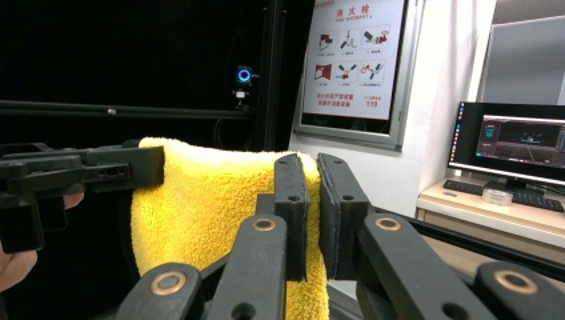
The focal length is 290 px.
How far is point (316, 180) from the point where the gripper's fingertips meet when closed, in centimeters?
0.7

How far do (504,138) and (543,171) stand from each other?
0.21m

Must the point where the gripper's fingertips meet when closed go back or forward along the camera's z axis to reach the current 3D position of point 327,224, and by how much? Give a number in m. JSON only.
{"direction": "back", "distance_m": 0.023}

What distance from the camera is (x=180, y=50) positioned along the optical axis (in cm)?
117.8

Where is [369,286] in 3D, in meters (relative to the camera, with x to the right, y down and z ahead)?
(0.023, 0.033, 0.076)

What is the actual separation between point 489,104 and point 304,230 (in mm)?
1708

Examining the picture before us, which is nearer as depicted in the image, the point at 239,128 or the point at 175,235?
the point at 175,235

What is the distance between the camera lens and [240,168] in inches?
5.13

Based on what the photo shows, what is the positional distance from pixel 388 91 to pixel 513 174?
73.7 centimetres

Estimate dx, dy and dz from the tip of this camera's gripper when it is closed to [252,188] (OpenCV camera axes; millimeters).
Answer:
(-22, 6, 13)

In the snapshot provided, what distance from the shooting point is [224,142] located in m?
1.45

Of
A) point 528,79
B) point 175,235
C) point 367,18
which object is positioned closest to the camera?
point 175,235

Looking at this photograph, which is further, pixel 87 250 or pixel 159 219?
pixel 87 250

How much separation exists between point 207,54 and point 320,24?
622mm

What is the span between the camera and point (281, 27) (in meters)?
1.38

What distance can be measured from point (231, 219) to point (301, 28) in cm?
139.8

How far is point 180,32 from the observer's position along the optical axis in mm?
1162

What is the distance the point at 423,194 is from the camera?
1.29 metres

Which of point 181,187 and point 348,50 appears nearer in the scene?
point 181,187

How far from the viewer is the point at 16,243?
0.15 meters

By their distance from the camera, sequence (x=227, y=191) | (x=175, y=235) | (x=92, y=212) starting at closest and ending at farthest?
(x=227, y=191) → (x=175, y=235) → (x=92, y=212)

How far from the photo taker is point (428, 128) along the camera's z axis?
123.0cm

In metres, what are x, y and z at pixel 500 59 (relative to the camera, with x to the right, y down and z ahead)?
(1.181, -0.543, 1.553)

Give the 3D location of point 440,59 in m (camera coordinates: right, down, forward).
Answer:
(0.650, -0.412, 1.181)

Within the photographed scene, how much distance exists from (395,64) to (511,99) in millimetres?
779

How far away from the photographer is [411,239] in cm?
6.7

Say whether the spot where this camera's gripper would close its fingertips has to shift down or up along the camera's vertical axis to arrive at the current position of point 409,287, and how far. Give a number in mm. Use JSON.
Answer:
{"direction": "down", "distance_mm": 17}
